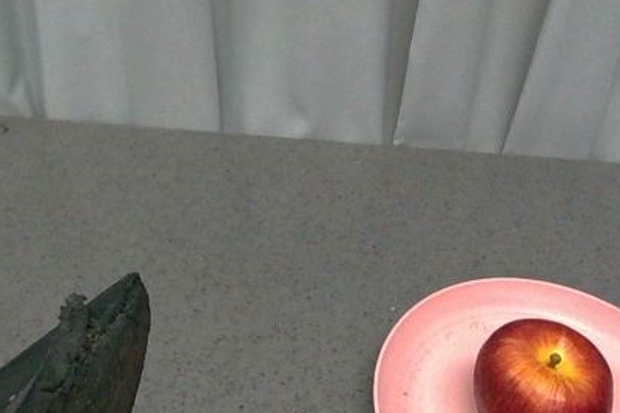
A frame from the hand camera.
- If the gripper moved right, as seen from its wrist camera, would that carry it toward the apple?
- yes
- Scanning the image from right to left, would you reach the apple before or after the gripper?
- before
